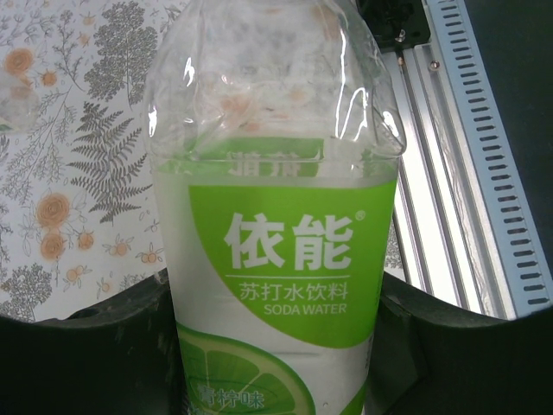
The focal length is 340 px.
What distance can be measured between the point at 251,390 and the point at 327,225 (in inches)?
1.74

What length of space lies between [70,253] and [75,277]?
28 mm

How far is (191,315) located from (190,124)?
0.04 metres

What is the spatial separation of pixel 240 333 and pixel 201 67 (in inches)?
2.24

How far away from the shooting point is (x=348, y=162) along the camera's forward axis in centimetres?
6.3

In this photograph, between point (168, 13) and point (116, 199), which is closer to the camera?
point (116, 199)

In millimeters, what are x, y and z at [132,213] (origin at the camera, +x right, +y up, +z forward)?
(-155, -6, 373)

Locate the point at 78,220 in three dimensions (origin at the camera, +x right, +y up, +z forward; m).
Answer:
(-0.219, -0.013, 0.378)

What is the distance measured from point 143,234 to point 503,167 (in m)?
0.39

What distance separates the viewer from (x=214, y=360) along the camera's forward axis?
0.254ft

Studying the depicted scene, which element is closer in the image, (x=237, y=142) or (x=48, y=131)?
(x=237, y=142)

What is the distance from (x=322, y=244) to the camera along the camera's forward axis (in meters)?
0.07

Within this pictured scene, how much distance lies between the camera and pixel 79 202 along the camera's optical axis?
1.255 feet

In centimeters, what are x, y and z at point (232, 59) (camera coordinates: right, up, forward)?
(-0.8, 3.0, 6.9)

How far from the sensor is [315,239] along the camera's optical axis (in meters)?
0.07

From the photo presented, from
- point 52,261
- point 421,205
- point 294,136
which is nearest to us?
point 294,136

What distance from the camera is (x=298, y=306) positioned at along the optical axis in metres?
0.07

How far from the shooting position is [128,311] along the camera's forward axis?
7.3cm

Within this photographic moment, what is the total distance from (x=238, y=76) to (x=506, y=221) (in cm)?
35.9

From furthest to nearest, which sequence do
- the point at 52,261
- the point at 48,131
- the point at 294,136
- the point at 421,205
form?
1. the point at 48,131
2. the point at 52,261
3. the point at 421,205
4. the point at 294,136

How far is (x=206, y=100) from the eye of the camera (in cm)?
6.7

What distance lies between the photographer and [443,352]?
0.06 meters

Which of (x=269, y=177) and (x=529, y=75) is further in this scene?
(x=529, y=75)
